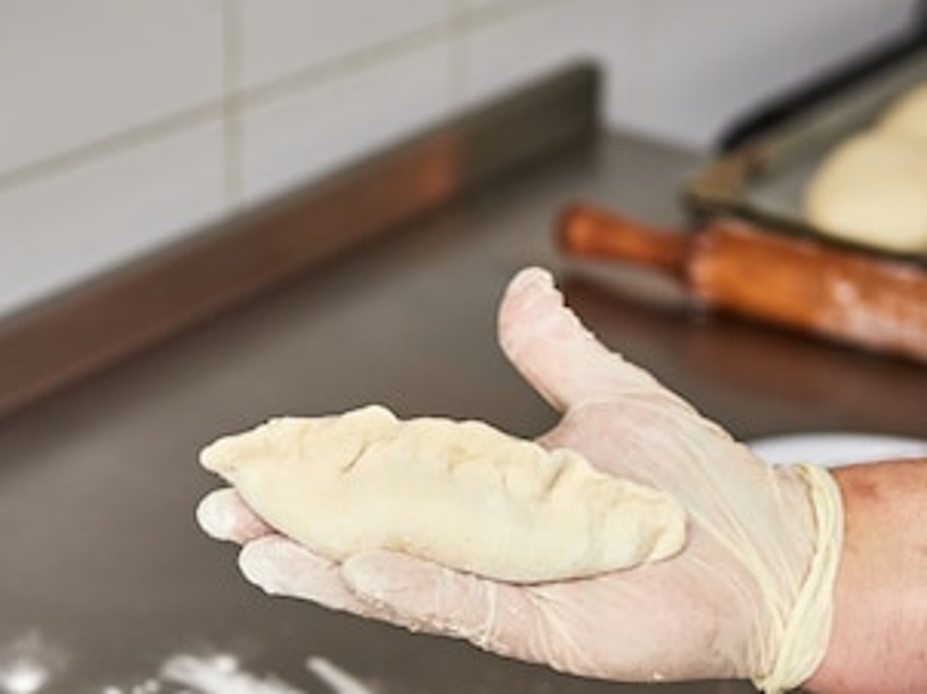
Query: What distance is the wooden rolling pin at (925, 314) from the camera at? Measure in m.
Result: Around 1.56 m.
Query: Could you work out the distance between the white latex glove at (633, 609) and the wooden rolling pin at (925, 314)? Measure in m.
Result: Best guess: 0.59 m.
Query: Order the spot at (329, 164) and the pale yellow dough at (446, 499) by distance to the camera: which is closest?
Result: The pale yellow dough at (446, 499) is closest.
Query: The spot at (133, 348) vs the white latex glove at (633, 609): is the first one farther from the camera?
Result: yes
